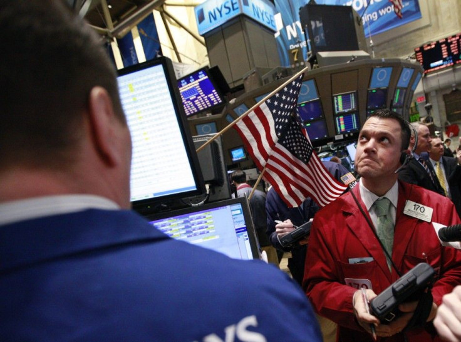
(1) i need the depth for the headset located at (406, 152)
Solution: 58.9 in
